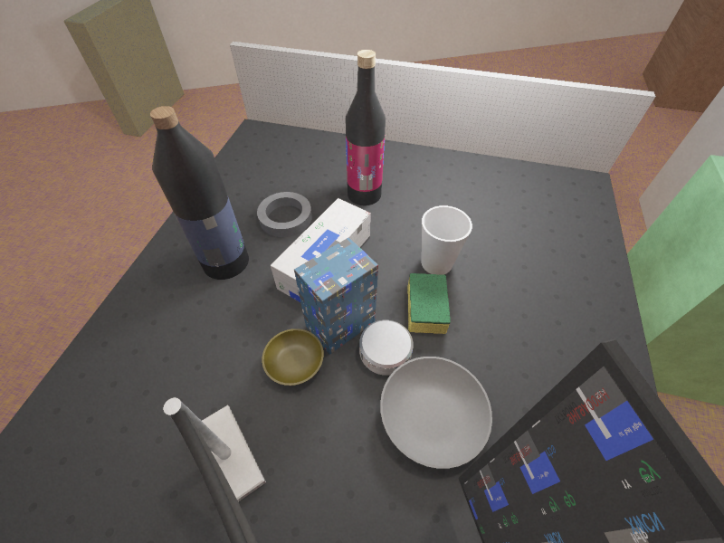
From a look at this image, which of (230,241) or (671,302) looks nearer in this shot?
(230,241)

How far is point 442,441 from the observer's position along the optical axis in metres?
0.557

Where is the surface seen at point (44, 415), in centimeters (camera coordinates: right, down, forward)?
(-46.9, 21.4, 57.9)

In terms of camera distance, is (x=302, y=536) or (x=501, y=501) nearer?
(x=501, y=501)

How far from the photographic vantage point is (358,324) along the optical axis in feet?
2.100

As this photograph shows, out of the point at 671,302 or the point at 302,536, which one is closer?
the point at 302,536

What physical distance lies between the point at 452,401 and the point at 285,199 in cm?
52.6

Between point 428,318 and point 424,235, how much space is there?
0.467 feet

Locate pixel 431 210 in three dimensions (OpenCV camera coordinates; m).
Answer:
(0.123, -0.108, 0.694)

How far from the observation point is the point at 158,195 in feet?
7.128

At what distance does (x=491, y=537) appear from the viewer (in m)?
0.394

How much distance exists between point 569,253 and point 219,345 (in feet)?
2.234

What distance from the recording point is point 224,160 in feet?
3.124

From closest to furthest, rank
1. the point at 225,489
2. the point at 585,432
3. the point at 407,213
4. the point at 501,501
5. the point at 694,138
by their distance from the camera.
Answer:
the point at 585,432, the point at 501,501, the point at 225,489, the point at 407,213, the point at 694,138

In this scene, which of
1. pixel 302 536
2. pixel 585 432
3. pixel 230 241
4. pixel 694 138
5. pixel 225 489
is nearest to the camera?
pixel 585 432

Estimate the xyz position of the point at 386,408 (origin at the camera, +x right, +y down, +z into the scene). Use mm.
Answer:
(36, 199, 567)

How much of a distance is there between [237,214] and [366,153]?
308mm

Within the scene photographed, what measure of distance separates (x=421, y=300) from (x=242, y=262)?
339 mm

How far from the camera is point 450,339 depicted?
660 mm

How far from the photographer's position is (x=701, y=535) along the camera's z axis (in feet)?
0.517

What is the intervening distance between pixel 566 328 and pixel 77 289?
6.522ft

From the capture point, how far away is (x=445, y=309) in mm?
652

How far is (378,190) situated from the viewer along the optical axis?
33.23 inches
